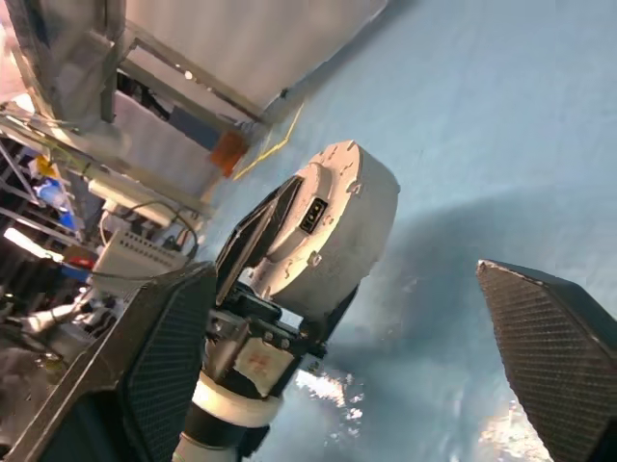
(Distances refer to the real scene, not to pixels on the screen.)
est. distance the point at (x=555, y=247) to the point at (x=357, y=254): 9.5 cm
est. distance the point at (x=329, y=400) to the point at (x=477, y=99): 23.8 cm
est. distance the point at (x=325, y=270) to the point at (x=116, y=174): 87.8 cm
